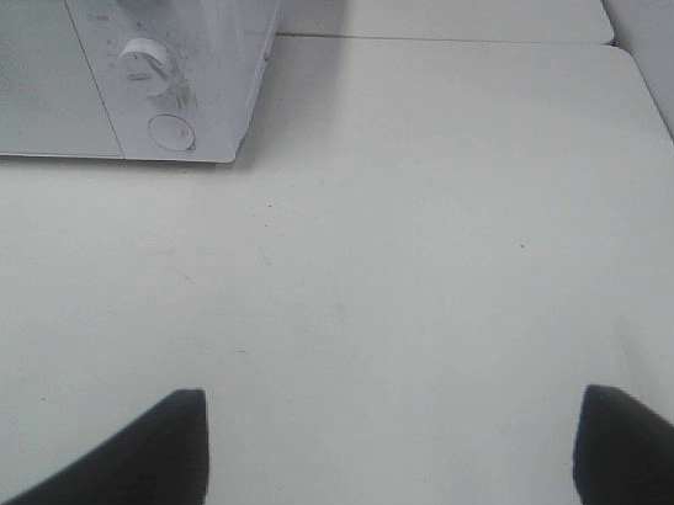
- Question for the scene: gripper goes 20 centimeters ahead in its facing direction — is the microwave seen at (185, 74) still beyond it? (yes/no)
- yes
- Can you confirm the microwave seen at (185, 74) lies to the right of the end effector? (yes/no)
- no
